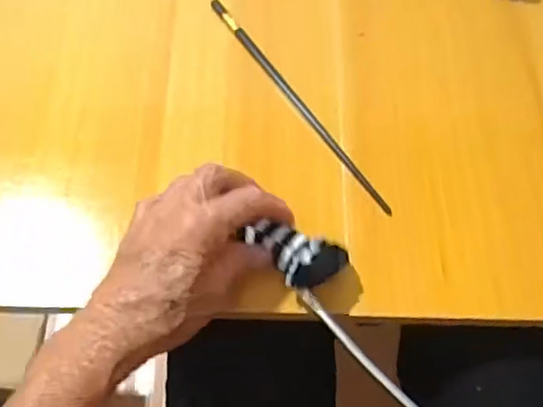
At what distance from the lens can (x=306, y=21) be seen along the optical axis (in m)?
0.506

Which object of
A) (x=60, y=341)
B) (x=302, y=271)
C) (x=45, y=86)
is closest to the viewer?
(x=60, y=341)

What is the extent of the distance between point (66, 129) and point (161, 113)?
0.071 metres

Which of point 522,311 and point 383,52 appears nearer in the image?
point 522,311

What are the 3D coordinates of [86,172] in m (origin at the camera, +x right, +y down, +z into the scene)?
(-0.133, -0.022, 0.429)

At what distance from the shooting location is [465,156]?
44.3 cm

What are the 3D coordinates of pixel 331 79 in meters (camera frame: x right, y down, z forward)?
(0.047, -0.097, 0.475)

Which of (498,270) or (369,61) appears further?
(369,61)

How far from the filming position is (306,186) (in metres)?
0.423

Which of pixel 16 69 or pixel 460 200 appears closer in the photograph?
pixel 460 200

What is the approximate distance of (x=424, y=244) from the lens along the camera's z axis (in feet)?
1.318

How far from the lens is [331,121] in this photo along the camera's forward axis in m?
0.452

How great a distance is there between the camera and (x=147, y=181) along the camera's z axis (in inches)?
16.64

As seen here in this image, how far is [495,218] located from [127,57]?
0.307m

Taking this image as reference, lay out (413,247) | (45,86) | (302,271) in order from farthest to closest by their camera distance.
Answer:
(45,86) > (413,247) > (302,271)

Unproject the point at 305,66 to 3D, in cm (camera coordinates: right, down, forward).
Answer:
(2.8, -10.9, 48.2)

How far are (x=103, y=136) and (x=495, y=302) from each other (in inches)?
11.70

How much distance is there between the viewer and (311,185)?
42.5 centimetres

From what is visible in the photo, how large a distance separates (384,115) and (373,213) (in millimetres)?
92

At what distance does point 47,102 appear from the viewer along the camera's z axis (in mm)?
453

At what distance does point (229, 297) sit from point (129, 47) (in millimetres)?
244

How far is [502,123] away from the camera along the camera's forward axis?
45.7 cm
